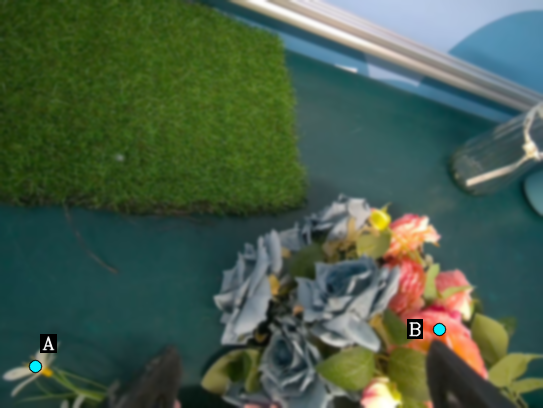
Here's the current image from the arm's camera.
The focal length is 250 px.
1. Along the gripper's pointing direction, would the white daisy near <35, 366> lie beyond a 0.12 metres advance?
No
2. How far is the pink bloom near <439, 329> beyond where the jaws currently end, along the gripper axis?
0.08 metres
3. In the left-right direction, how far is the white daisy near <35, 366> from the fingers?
Left 0.21 metres
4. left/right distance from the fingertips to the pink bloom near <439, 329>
Right 0.12 metres
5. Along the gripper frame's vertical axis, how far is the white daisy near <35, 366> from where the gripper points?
Down 0.10 metres
